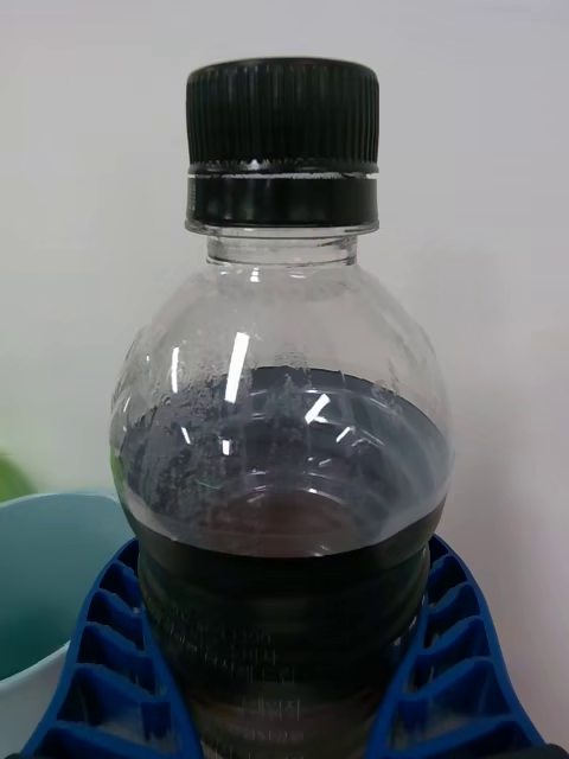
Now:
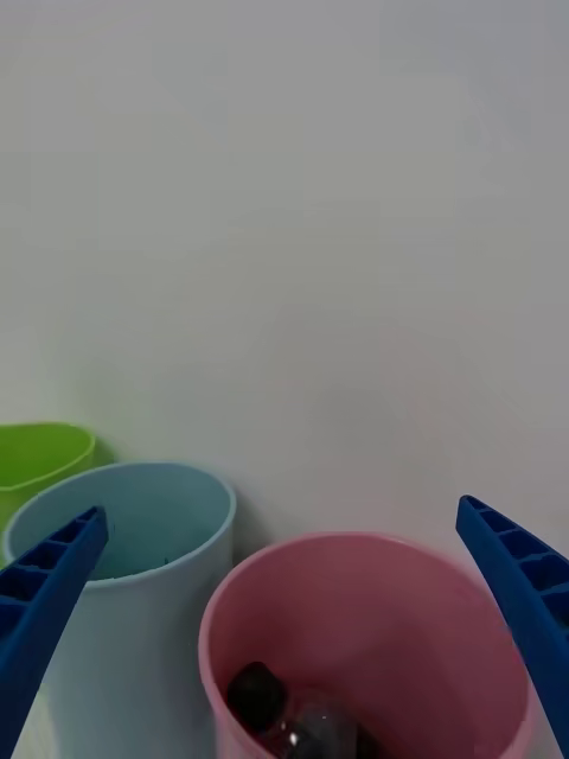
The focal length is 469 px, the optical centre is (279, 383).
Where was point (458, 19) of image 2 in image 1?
out of view
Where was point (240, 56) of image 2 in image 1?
out of view
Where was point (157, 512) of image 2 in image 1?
[68, 555]
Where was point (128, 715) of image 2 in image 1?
out of view
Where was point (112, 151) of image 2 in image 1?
out of view
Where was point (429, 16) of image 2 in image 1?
out of view
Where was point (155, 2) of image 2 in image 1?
out of view
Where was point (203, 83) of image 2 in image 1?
out of view
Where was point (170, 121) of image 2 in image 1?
out of view
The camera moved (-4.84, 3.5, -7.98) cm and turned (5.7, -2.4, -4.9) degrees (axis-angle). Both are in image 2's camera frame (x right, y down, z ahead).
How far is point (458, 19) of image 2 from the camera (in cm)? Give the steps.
Match in image 1: out of view, so can't triangulate
Depth ≈ 23.8 cm
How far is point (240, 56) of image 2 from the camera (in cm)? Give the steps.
Match in image 1: out of view, so can't triangulate
Depth ≈ 30.8 cm
